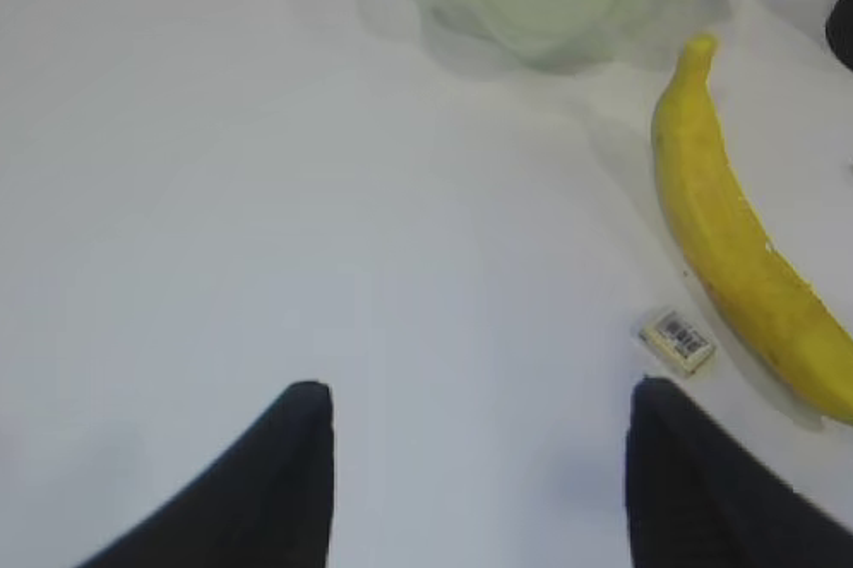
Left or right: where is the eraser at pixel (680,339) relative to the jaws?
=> Right
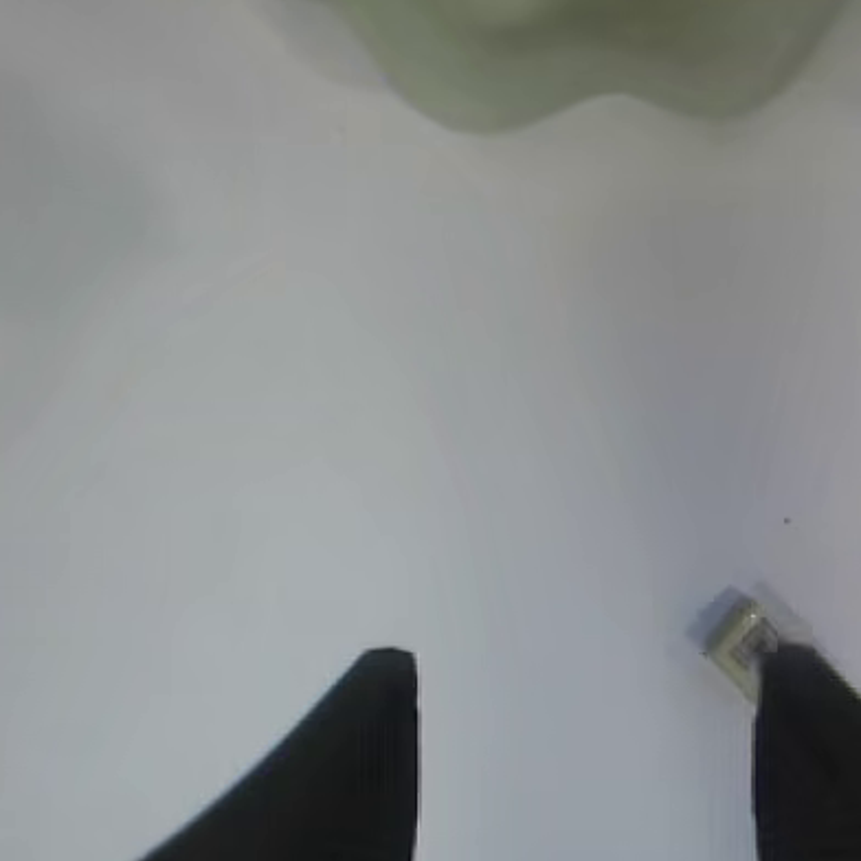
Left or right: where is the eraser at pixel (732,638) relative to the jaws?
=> Right
